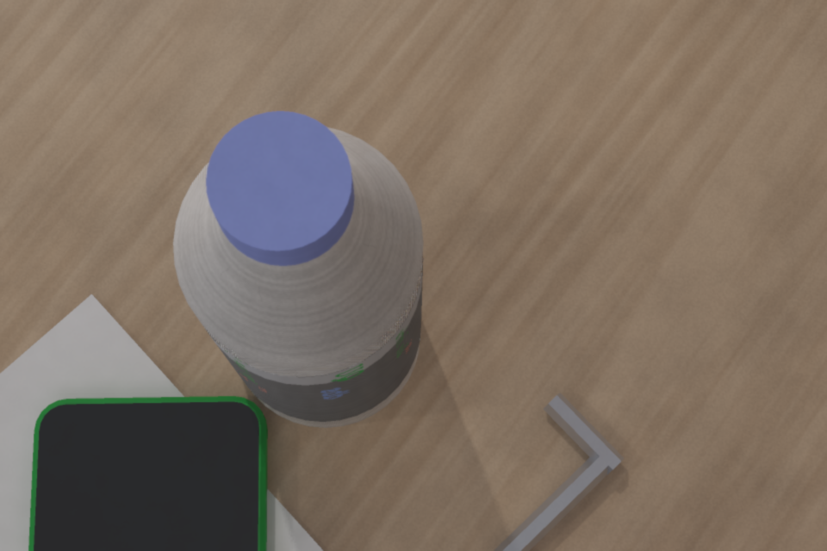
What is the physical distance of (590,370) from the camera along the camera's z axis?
450mm

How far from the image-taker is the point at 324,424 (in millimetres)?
439

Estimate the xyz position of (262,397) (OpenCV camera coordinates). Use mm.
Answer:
(-45, 36, 418)

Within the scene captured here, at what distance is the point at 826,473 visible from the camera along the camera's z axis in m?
0.44

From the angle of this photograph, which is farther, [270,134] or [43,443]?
[43,443]

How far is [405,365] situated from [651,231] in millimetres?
101

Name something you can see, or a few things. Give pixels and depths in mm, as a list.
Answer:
- bottle (305, 267): 307 mm

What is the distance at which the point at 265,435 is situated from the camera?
437mm

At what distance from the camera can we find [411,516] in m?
0.44

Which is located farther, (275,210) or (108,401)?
(108,401)

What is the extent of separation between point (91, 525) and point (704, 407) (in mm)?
193

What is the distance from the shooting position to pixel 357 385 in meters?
0.38

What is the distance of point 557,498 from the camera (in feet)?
1.43

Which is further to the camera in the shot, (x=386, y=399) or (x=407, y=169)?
(x=407, y=169)

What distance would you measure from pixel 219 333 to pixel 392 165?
0.190 ft

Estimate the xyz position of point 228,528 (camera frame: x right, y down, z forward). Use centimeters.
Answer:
(-5.6, 7.6, 42.9)

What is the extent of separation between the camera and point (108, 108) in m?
0.47

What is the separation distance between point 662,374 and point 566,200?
0.212 feet
